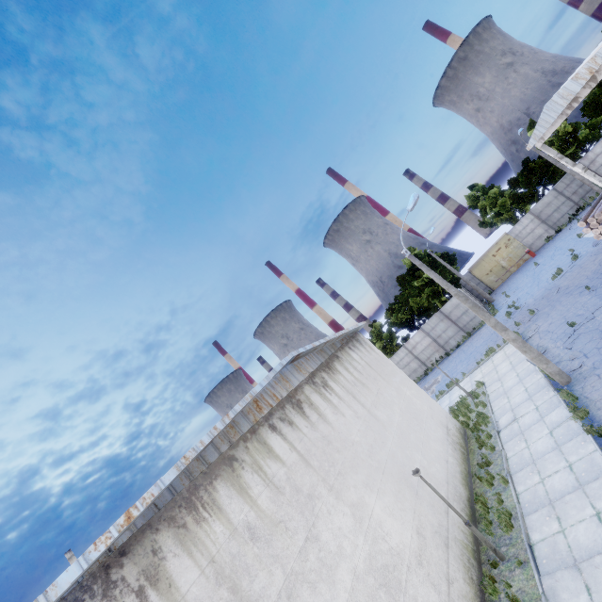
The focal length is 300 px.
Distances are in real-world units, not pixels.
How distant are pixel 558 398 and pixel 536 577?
739 cm

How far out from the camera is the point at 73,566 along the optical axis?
4.15 meters

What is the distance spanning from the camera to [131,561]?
4962 millimetres

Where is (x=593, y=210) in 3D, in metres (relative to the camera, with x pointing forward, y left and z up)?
(15.21, -14.75, 4.55)

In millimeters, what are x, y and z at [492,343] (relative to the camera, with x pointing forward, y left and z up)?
(23655, -15028, -3355)

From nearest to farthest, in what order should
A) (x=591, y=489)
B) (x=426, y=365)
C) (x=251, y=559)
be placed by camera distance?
(x=251, y=559), (x=591, y=489), (x=426, y=365)

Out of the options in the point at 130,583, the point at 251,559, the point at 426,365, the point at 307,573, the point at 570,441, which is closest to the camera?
the point at 130,583

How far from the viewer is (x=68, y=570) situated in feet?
13.4

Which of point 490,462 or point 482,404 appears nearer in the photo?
point 490,462

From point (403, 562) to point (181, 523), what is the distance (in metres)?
6.06

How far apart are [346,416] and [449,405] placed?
532 inches

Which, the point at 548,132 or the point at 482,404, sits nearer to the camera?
the point at 482,404

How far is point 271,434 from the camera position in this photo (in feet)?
28.3

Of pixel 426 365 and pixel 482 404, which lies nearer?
pixel 482 404

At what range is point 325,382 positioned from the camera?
12.2 meters

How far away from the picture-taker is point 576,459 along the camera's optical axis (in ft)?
31.7

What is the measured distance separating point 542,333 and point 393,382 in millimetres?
10154

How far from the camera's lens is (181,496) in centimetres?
611

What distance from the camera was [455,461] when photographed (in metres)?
13.4

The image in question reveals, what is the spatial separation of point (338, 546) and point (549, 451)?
8.76 metres

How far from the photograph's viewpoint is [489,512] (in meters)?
10.8

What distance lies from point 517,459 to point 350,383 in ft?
22.8

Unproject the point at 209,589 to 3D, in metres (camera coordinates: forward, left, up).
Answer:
(5.27, 1.60, -5.05)
